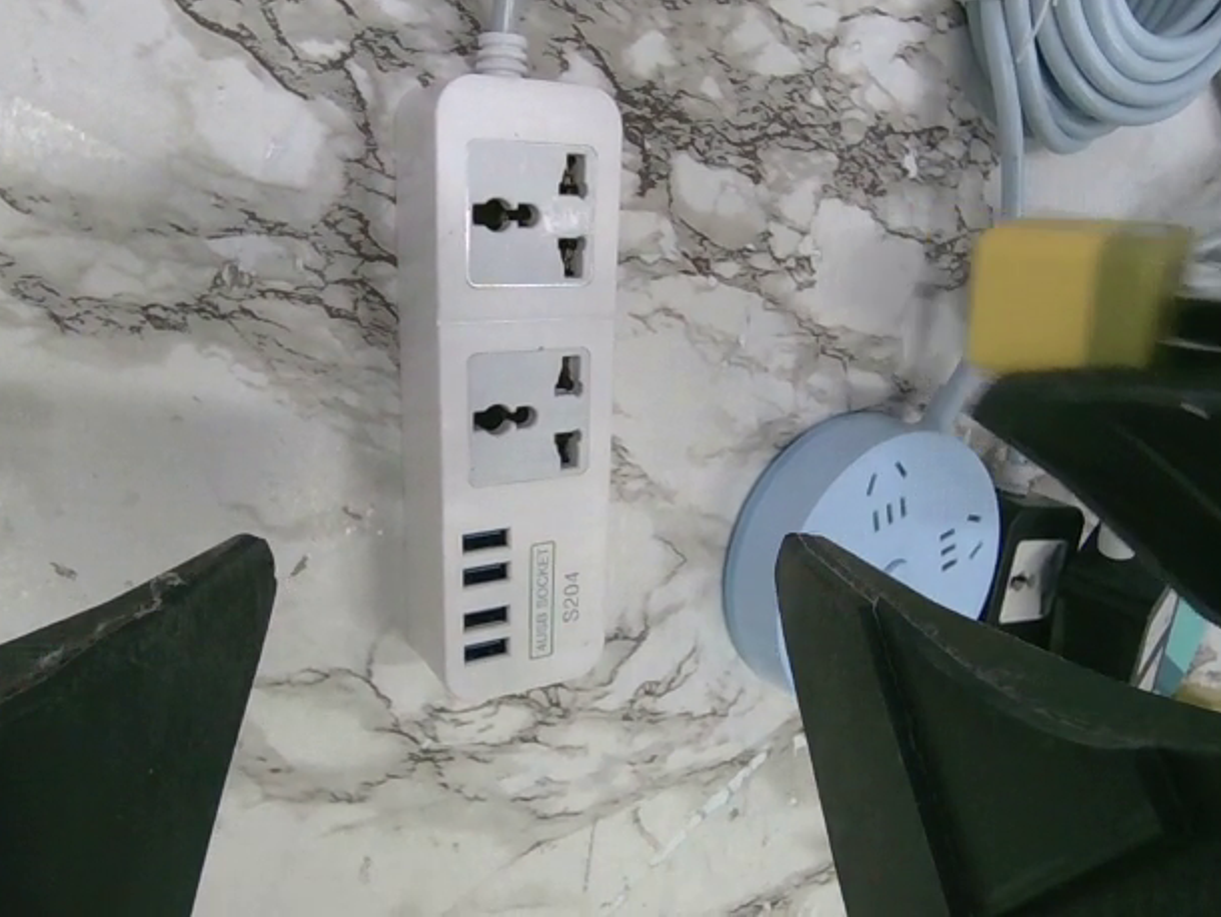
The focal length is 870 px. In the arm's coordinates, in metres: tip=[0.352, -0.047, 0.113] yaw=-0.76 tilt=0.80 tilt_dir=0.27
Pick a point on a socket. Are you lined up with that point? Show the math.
Socket: at (509, 387)
Spot straight below the gripper: (370, 448)
Offset right in the image ≈ 0.027 m
Offset up in the image ≈ 0.019 m
Image right, in the arm's axes = (cos(yaw), sin(yaw)) = (cos(-0.76), sin(-0.76)) = (0.725, -0.689)
Image up, in the arm's axes = (-sin(yaw), cos(yaw)) = (0.689, 0.725)
Move = offset right × image right + offset up × image up = 0.027 × (0.725, -0.689) + 0.019 × (0.689, 0.725) = (0.033, -0.005) m
Target = tip + move = (0.352, -0.047) + (0.033, -0.005) = (0.385, -0.052) m
Length of the move = √(0.033² + (-0.005)²) = 0.033 m
Lined up (within 0.02 m)? 0.033 ≥ 0.02, so no
